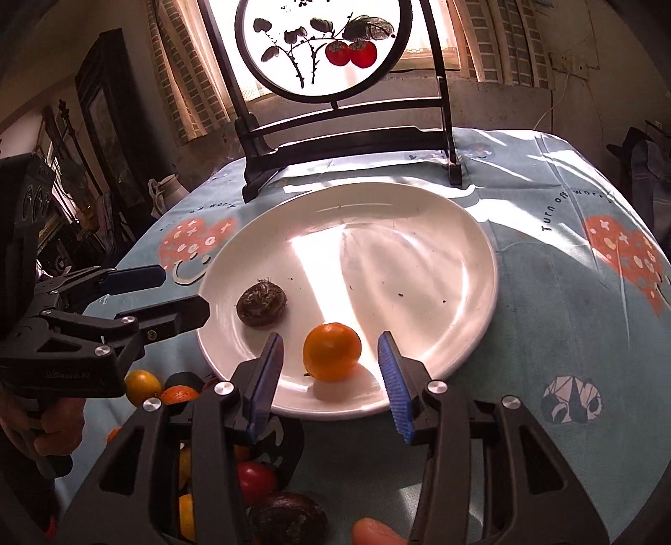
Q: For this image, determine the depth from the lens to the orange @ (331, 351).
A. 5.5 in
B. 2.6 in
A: A
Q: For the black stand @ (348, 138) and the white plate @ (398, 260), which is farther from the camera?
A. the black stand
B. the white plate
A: A
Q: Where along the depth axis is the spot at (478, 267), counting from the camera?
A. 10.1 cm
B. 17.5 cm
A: B
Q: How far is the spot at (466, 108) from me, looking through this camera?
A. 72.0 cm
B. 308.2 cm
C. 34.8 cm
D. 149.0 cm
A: A
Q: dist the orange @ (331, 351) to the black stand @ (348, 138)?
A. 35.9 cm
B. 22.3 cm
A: A
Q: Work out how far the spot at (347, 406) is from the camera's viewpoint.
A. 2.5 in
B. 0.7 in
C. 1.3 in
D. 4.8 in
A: D
